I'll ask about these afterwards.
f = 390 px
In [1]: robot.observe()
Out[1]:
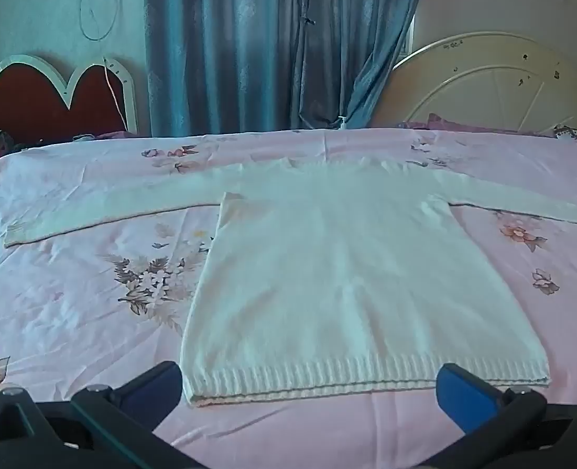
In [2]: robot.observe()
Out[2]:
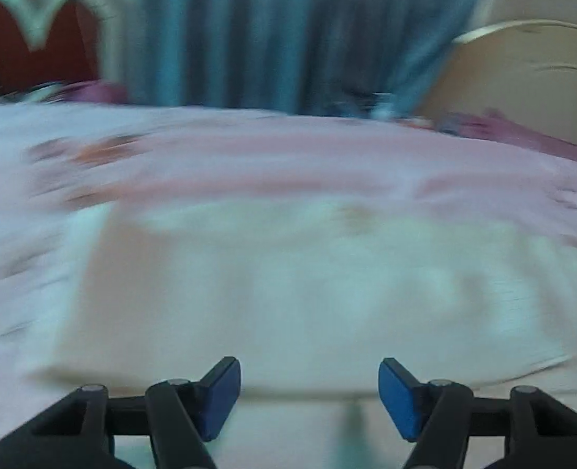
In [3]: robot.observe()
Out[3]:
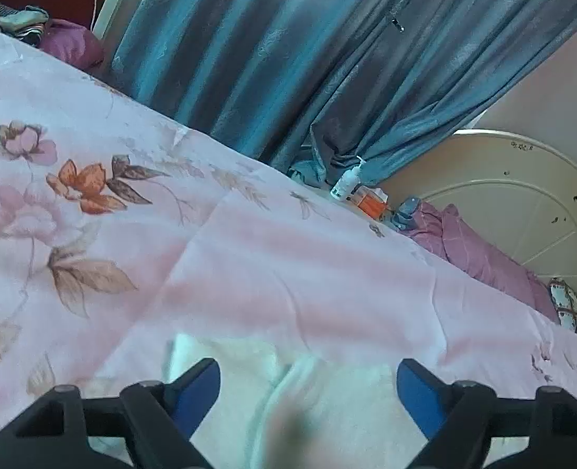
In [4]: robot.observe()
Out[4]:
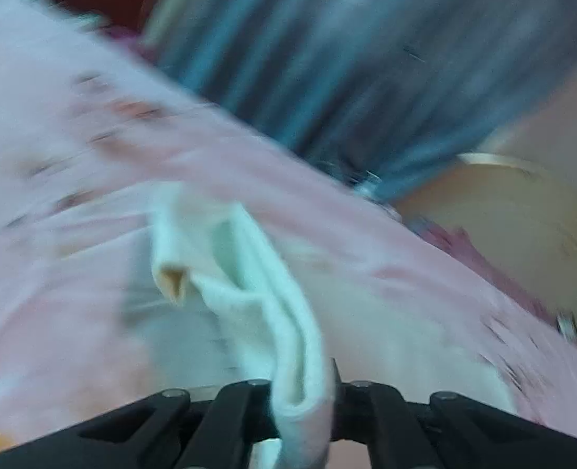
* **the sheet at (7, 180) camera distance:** 23 cm.
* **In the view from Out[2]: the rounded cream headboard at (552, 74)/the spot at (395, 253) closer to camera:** The spot at (395, 253).
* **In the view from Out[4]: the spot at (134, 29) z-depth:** 144 cm.
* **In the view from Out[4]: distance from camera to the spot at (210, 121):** 48 cm.
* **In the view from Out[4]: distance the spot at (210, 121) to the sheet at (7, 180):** 29 cm.
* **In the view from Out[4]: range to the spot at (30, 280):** 19 cm.
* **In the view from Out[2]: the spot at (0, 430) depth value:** 14 cm.
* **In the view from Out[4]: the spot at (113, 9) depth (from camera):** 139 cm.
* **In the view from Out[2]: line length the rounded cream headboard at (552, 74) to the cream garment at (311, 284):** 181 cm.
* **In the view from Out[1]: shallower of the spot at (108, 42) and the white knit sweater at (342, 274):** The white knit sweater at (342, 274).
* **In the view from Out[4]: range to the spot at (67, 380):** 16 cm.
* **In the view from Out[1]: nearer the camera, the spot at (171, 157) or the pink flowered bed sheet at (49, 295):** The pink flowered bed sheet at (49, 295).
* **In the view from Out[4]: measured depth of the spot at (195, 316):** 24 cm.
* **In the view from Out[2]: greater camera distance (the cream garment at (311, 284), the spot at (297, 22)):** The spot at (297, 22).
